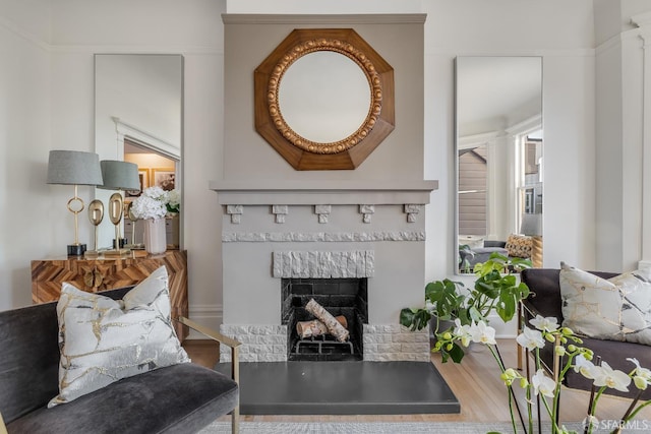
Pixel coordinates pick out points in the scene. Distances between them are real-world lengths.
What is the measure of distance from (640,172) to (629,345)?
5.26ft

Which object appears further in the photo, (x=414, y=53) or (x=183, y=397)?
(x=414, y=53)

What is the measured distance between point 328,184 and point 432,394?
4.90 feet

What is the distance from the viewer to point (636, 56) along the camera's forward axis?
8.71ft

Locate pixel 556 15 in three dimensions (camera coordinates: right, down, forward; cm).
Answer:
(205, -178, 297)

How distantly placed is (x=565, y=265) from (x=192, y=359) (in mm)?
2689

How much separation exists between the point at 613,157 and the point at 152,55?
4.02m

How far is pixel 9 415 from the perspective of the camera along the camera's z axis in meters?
1.30

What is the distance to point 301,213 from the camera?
2475 millimetres

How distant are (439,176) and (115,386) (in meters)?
2.70

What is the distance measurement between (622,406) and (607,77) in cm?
253

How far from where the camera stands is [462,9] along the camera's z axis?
297cm

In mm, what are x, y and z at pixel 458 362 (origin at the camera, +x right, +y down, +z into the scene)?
(837, 917, 2119)

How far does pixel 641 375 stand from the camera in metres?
0.74

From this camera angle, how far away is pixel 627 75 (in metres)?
2.68

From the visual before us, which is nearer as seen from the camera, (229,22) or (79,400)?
(79,400)

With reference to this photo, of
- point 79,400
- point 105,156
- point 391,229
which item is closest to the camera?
point 79,400

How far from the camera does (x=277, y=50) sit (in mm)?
2527

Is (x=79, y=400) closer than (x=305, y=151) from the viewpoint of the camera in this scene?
Yes

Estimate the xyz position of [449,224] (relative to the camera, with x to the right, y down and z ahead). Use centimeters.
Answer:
(111, 6, 301)

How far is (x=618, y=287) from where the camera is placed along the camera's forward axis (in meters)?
1.91

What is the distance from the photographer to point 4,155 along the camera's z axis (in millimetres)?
2613

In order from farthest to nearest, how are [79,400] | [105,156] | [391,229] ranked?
[105,156] → [391,229] → [79,400]
